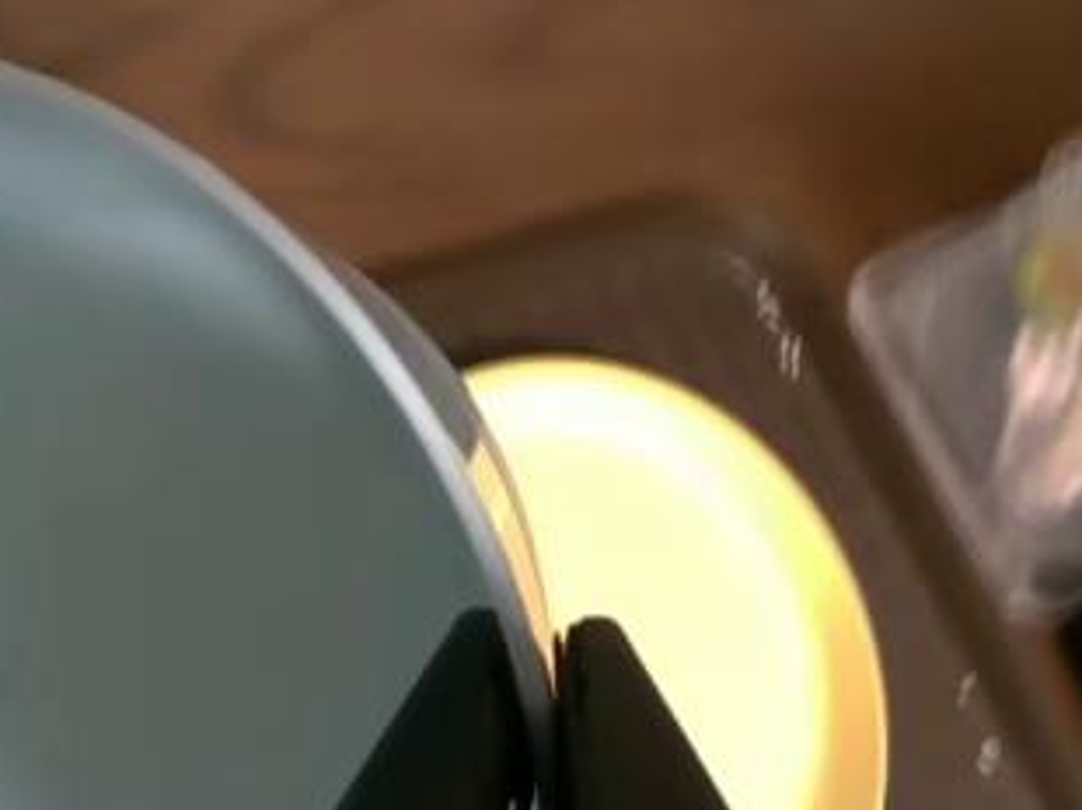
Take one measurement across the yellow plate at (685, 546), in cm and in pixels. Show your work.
True size ≈ 16.8 cm
Opposite edges: (503, 362), (886, 783)
Size in the image = sqrt((886 - 503)^2 + (783 - 362)^2) = 569 px
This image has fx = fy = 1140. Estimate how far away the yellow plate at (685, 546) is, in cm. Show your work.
Distance = focal length * true size / size in the image = 1140 * 16.8 / 569 = 33.7 cm
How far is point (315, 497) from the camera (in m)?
0.126
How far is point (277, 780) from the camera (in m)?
0.125
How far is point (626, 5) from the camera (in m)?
0.450
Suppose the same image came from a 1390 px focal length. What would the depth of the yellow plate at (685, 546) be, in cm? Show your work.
Distance = focal length * true size / size in the image = 1390 * 16.8 / 569 = 41.0 cm
